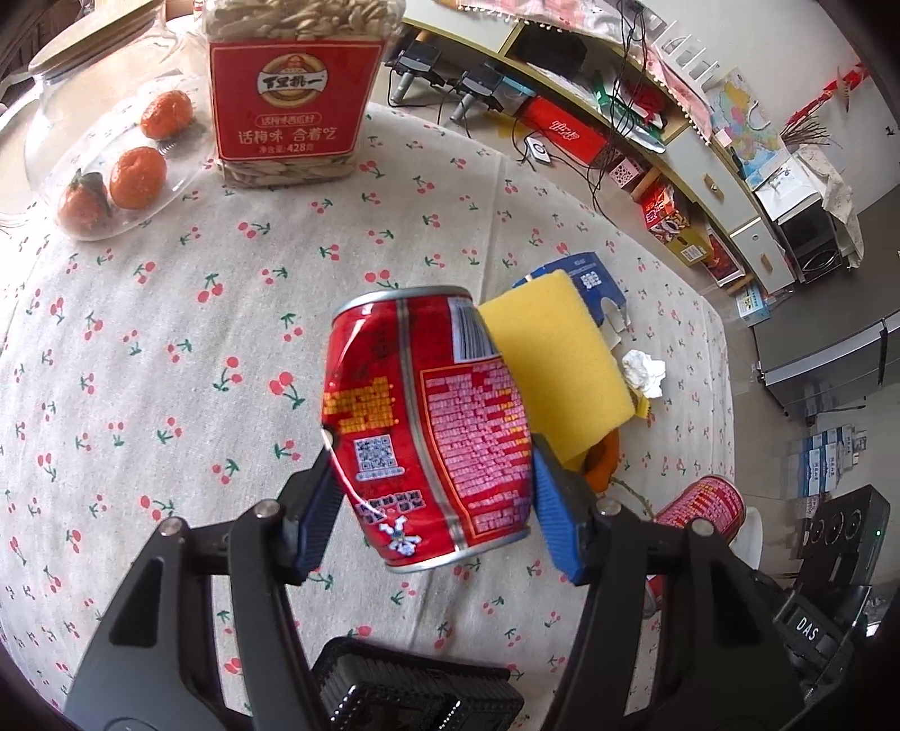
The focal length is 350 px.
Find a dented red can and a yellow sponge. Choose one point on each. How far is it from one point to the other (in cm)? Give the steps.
Dented red can: at (423, 412), depth: about 9.5 cm
Yellow sponge: at (563, 369), depth: about 15.1 cm
Gap across the image: about 6.3 cm
Depth gap = 15.1 - 9.5 = 5.6 cm
Distance = sqrt(gap across the image^2 + depth gap^2) = sqrt(6.3^2 + 5.6^2) = 8.4 cm
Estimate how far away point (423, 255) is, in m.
0.192
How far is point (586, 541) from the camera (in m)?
0.067
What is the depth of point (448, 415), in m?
0.096
